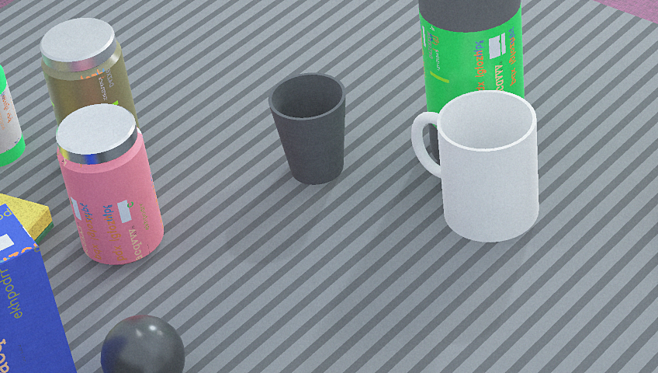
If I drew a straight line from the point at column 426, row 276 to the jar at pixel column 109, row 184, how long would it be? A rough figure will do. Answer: about 0.3 m
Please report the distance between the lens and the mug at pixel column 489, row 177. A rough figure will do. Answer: about 1.3 m
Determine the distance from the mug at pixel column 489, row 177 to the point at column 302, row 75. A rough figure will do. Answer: about 0.2 m
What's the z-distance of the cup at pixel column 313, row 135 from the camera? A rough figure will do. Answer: about 1.4 m
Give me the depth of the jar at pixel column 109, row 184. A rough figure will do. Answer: about 1.3 m
